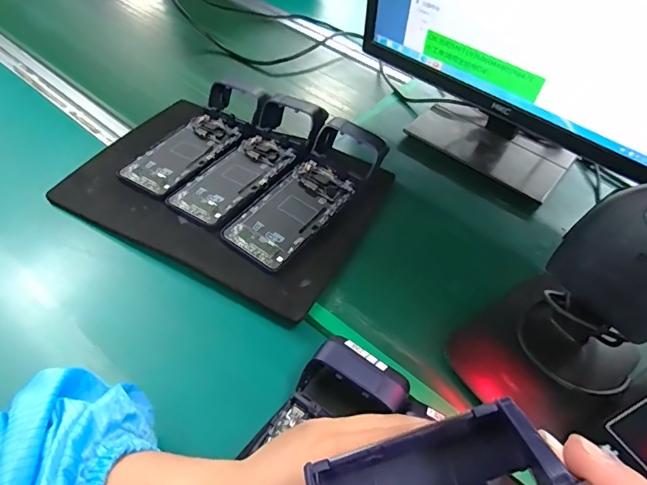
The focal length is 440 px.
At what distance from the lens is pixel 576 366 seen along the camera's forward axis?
1.337 ft

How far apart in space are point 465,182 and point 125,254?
3.526 feet

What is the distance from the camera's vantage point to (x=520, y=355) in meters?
0.41

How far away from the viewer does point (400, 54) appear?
0.62 m

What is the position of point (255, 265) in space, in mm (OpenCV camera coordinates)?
(-69, 23, 446)

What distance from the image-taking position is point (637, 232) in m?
0.23

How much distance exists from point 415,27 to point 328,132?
0.18m

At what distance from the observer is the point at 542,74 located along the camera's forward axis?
513mm

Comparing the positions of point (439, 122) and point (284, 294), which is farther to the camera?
point (439, 122)

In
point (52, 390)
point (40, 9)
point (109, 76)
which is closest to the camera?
point (52, 390)

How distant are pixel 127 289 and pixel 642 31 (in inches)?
52.89

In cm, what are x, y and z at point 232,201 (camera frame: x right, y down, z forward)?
(-10.2, -4.6, 49.2)

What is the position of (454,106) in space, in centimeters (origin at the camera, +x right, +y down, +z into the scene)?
(20.0, -20.8, 68.6)

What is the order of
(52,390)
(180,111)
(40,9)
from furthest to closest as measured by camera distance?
(40,9) > (180,111) > (52,390)

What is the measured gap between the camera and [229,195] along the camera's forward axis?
0.50 meters

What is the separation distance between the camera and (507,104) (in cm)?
55.9

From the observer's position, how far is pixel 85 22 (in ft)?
4.46

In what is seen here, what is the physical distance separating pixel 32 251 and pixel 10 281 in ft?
0.31

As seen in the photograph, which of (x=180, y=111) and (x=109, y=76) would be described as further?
(x=109, y=76)

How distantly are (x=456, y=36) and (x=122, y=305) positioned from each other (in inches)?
47.07

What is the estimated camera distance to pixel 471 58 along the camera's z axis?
21.96 inches

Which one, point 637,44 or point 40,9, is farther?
point 40,9

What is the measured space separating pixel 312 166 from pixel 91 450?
372mm
